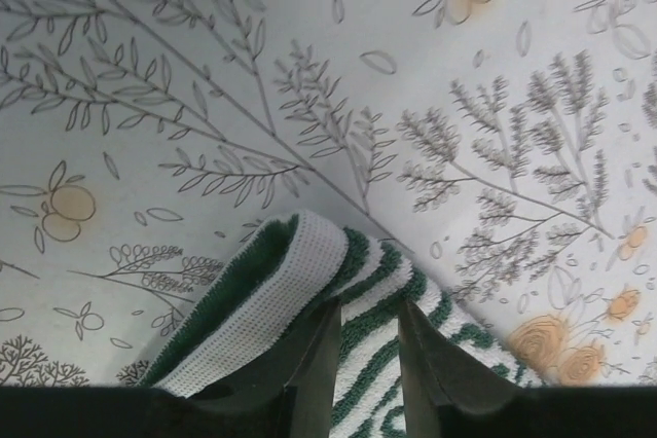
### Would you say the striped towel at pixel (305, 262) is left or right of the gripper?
left

